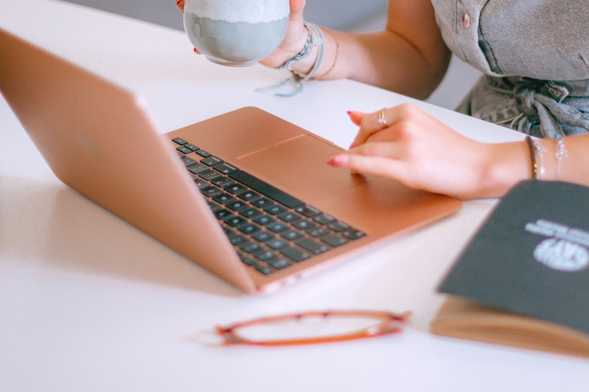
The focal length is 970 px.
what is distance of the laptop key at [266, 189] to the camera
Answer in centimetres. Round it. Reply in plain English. From the lens, the laptop key at [266, 189] is about 82 cm away.
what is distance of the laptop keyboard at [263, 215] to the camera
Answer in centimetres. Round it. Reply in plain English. From the lens, the laptop keyboard at [263, 215] is about 78 cm away.
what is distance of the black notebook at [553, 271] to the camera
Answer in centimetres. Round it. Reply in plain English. From the lens, the black notebook at [553, 271] is about 68 cm away.
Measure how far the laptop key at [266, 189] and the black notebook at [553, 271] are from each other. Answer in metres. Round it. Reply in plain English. Straight-line distance, the laptop key at [266, 189] to the black notebook at [553, 271]: 0.26 m.
